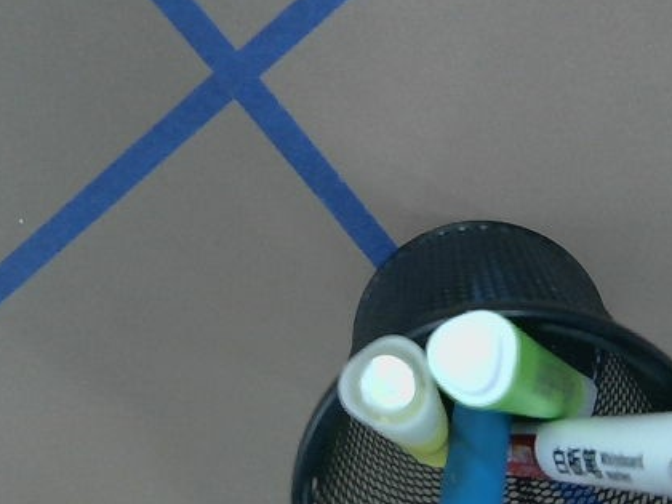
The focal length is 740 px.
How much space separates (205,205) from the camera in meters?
0.239

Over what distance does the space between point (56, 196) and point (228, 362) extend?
0.078 meters

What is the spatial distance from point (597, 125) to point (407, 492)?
0.120 metres

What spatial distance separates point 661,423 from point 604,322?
28 millimetres

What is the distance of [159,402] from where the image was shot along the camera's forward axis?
0.849 feet

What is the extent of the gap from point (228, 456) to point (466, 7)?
0.554 ft

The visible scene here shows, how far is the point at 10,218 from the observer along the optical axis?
0.815 ft

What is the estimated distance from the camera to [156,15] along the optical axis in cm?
22.6

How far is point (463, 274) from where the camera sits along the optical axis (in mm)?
188

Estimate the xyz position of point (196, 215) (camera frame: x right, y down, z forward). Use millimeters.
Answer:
(-45, -12, 240)

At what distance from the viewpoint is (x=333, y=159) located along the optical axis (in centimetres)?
23.0

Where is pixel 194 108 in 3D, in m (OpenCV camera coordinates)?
(-0.044, -0.045, 0.232)

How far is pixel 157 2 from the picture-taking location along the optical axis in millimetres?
225

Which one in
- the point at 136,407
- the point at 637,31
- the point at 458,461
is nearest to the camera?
the point at 458,461

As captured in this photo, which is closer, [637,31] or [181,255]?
[637,31]

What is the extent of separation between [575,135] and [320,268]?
0.089m

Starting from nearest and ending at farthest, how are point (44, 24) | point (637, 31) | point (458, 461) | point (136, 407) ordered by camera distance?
point (458, 461) → point (637, 31) → point (44, 24) → point (136, 407)

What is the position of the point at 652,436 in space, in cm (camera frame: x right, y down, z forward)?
(5.2, 3.0, 12.0)

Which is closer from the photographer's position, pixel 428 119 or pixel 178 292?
pixel 428 119

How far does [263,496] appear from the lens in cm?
26.3

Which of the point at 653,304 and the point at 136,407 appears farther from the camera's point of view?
the point at 136,407

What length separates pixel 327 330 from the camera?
0.245 m

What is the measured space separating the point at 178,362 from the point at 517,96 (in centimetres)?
14.1
